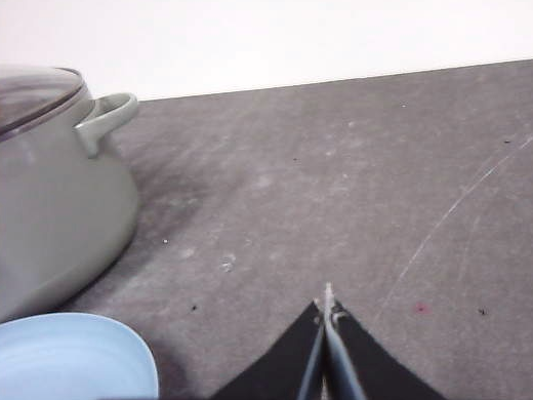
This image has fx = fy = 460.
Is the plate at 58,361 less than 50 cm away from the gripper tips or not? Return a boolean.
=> True
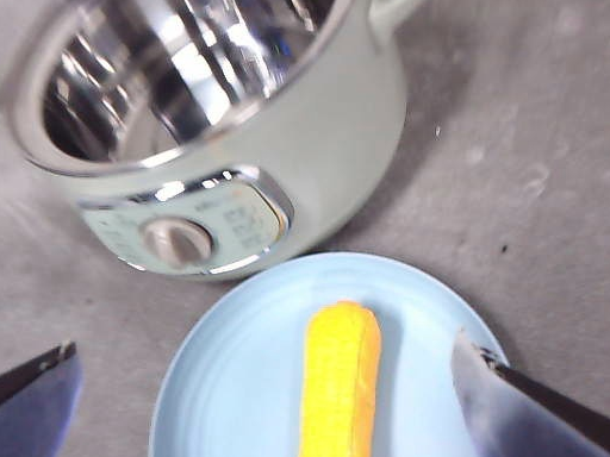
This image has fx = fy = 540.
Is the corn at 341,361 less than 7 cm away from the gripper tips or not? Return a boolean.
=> False
